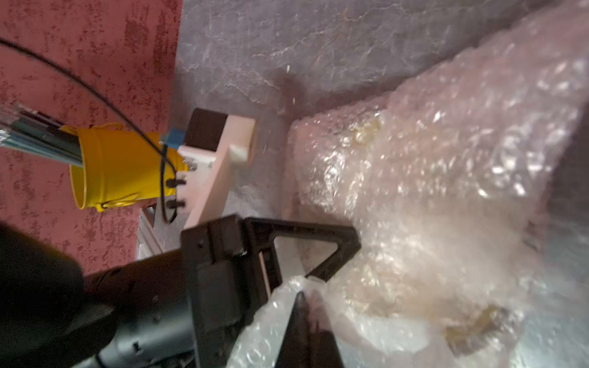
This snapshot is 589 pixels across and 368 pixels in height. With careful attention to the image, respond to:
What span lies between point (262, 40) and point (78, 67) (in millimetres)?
303

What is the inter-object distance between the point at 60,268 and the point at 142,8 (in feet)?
1.297

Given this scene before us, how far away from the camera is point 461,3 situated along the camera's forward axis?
129mm

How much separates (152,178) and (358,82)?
298 mm

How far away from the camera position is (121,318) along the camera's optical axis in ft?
0.453

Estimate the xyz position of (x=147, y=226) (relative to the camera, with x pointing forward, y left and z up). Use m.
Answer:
(0.496, 0.297, -0.079)

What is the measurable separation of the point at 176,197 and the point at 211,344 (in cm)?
9.6

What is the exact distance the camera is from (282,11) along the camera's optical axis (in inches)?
8.62

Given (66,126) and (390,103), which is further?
(66,126)

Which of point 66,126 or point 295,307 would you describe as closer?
point 295,307

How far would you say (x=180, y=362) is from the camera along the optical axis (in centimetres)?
15.4

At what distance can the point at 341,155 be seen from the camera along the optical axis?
17.4cm

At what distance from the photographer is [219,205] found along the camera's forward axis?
0.167 meters

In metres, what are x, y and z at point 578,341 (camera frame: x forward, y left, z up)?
(0.111, -0.139, -0.072)

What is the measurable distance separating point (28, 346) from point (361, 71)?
0.762ft

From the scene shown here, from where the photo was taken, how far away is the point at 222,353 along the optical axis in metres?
0.118

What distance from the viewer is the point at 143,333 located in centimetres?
13.7

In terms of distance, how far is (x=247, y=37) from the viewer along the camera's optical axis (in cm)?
25.5

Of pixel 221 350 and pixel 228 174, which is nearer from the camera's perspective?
pixel 221 350

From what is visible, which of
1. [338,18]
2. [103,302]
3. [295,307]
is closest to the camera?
[295,307]

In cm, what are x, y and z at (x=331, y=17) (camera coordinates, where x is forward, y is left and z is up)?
(18.5, -3.1, 12.6)

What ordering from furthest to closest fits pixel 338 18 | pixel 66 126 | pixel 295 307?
pixel 66 126 > pixel 338 18 > pixel 295 307

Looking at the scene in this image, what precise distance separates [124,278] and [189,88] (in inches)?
10.81
